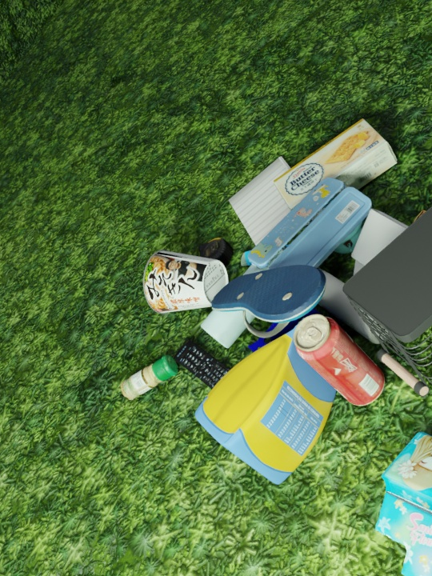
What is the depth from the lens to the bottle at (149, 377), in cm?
134.3
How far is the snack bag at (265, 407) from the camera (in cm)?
105.9
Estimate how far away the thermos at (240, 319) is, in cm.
129.0
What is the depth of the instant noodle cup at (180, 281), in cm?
138.0
